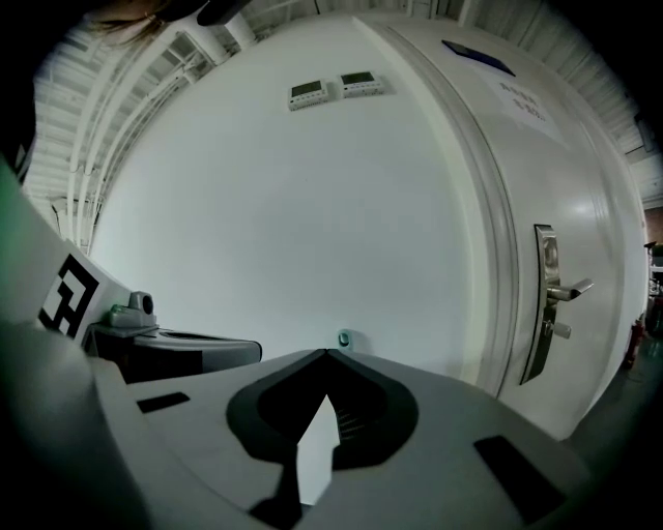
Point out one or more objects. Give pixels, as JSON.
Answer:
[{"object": "door", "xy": [565, 270]}]

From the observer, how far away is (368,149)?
0.22m

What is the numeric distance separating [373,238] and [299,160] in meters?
0.18

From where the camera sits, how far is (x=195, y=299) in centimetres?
29.2

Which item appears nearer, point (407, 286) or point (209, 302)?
point (407, 286)

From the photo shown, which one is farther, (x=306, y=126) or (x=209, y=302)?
(x=209, y=302)

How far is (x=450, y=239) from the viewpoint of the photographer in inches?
7.94

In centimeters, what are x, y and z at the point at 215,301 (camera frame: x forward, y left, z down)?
(27.8, 23.9, 7.2)

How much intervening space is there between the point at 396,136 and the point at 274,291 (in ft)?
1.10

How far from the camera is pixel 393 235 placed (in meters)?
0.22

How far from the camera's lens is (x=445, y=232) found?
0.664ft

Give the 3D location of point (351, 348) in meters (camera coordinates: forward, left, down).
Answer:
(0.230, -0.032, 0.128)

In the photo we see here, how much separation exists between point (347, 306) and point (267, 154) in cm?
31.4

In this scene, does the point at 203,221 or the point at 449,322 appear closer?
the point at 449,322

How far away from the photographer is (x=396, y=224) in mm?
216

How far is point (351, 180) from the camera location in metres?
0.23

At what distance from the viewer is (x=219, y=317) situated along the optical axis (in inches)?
10.90

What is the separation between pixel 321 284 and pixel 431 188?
22.7 cm
